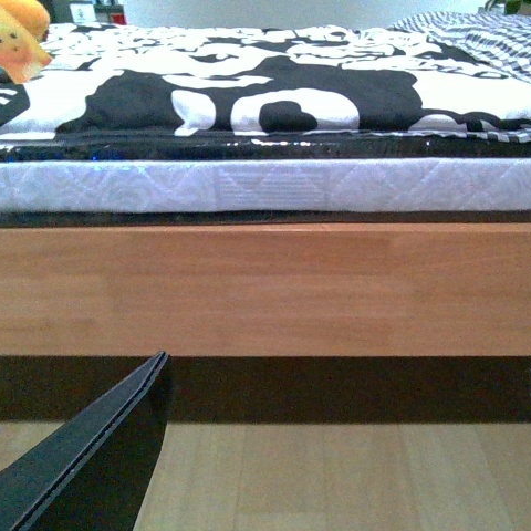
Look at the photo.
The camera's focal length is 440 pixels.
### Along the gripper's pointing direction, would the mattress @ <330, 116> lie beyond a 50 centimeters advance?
no

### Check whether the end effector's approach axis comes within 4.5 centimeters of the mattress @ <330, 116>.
yes

